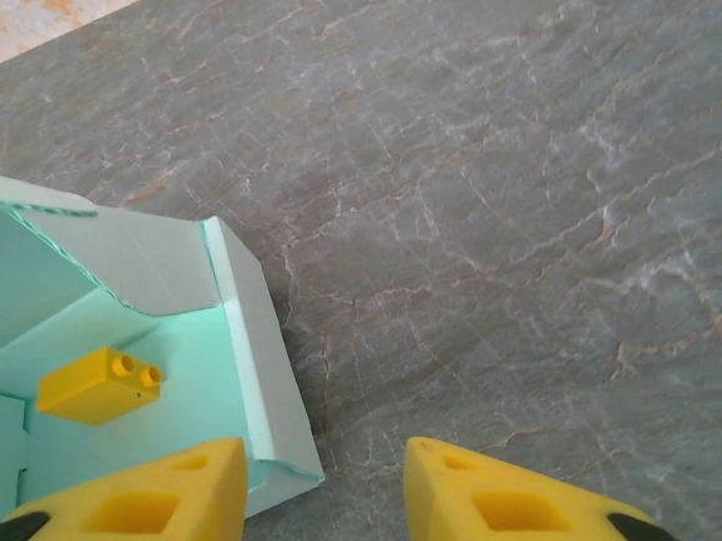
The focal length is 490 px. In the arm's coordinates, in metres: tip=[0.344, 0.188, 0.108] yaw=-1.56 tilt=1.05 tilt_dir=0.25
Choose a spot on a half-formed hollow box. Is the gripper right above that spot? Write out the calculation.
Half-formed hollow box: at (38, 276)
Going straight down, the gripper lands at: (429, 508)
Offset right in the image: about -0.120 m
Offset up in the image: about 0.076 m
Image right, in the arm's axes = (cos(yaw), sin(yaw)) = (cos(-1.56), sin(-1.56)) = (0.011, -1.000)
Image up, in the arm's axes = (-sin(yaw), cos(yaw)) = (1.000, 0.011)
Move = offset right * image right + offset up * image up = -0.120 * (0.011, -1.000) + 0.076 * (1.000, 0.011) = (0.075, 0.121) m
Goal = tip + move = (0.344, 0.188) + (0.075, 0.121) = (0.419, 0.309) m
Length of the move = sqrt(0.075^2 + 0.121^2) = 0.142 m
Lined up (within 0.02 m)? 0.142 >= 0.02, so no
